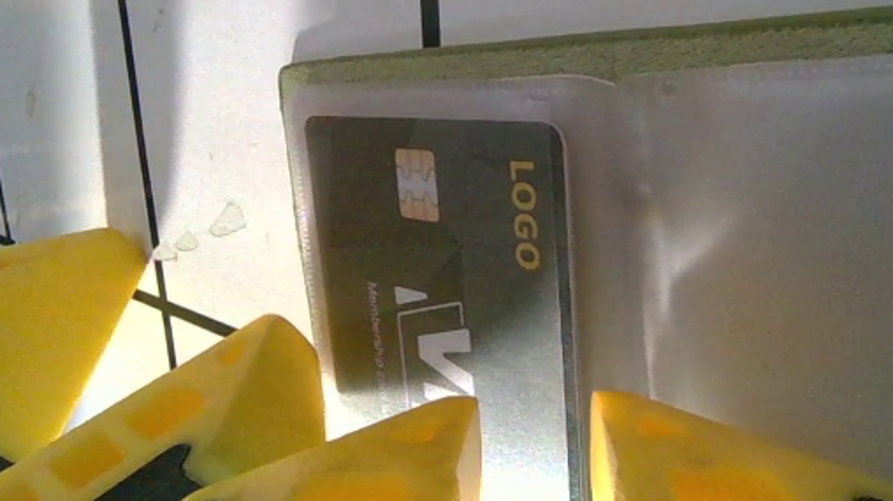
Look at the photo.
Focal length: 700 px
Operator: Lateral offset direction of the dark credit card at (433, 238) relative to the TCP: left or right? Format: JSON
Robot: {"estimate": "left"}
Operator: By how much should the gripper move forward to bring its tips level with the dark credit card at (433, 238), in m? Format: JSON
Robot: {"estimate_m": 0.031}
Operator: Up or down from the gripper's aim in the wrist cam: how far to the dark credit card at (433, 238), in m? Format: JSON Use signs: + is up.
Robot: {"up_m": 0.011}
